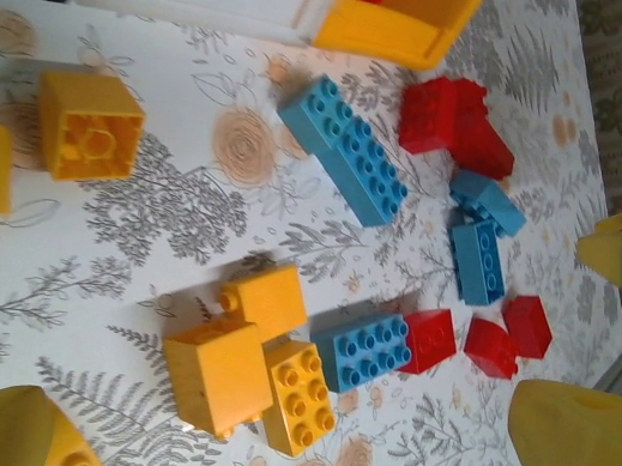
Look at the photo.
Q1. From the camera's view, to catch the yellow lego at x=91, y=117 before it topples sideways into the blue brick at x=366, y=349, put the support on its left or right side?
a. left
b. right
A1. b

Q2. Trimming the image from the top edge downward, which of the yellow lego at x=91, y=117 or the blue brick at x=366, y=349 stays visible longer?
a. the yellow lego
b. the blue brick
A2. b

Q3. Moving straight from the camera at a steady speed, which of the yellow lego at x=91, y=117 or the blue brick at x=366, y=349 would be reached later?
a. the blue brick
b. the yellow lego
A3. a

Q4. From the camera's view, which side of the yellow lego at x=91, y=117 should you push, right or left, to slide it toward the blue brick at x=366, y=349?
a. left
b. right
A4. a

